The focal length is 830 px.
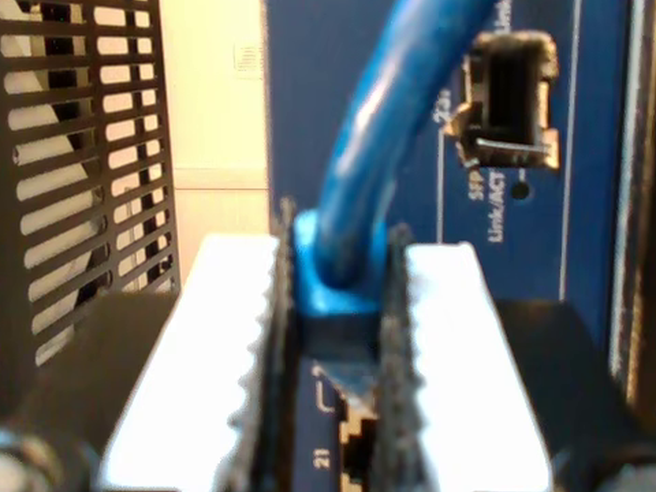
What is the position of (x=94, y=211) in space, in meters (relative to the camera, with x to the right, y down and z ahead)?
(-0.118, -0.018, 0.431)

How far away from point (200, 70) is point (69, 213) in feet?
5.920

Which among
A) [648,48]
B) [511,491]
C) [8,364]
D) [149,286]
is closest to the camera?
[511,491]

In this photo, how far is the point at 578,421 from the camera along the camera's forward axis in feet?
0.240

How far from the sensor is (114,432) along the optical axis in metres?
0.071

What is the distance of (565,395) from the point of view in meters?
0.077

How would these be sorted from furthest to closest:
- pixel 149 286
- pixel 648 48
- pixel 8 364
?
pixel 149 286 → pixel 8 364 → pixel 648 48

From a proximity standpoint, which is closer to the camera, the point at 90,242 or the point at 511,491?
the point at 511,491

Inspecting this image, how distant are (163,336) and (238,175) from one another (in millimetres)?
2116

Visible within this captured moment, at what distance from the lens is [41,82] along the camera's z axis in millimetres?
379

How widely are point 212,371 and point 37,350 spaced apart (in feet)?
1.050

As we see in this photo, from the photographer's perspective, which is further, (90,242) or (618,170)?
(90,242)

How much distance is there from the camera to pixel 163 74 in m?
0.533

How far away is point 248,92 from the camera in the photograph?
7.049 feet

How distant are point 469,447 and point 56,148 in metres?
0.358

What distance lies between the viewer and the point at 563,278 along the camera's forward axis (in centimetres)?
10.9

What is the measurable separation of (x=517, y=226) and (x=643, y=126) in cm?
2.1

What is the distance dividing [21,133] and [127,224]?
0.123 meters

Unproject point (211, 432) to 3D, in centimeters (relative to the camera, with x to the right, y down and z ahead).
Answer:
(-1.0, 1.6, 7.2)

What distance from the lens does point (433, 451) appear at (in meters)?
0.069

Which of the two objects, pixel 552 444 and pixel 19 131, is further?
pixel 19 131

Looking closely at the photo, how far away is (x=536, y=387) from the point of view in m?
0.078

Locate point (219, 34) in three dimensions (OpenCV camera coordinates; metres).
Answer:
(-0.273, -0.532, 2.131)
